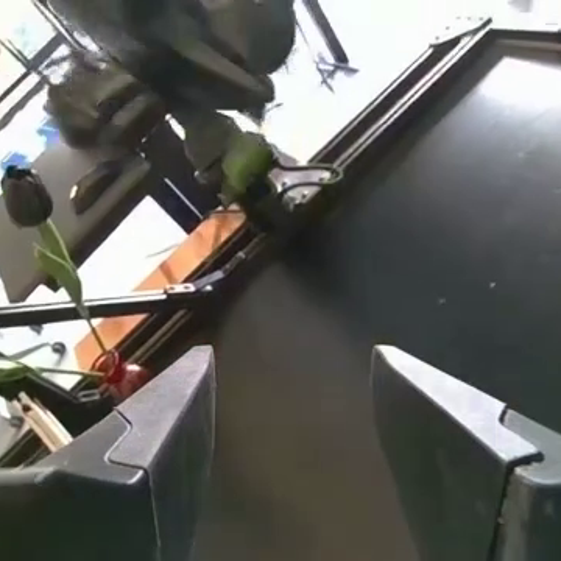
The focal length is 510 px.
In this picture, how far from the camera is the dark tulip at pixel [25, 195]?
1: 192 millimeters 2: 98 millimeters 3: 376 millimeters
3
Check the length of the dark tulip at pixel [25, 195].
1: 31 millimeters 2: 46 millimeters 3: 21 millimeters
2
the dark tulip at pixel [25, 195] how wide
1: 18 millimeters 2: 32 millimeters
2
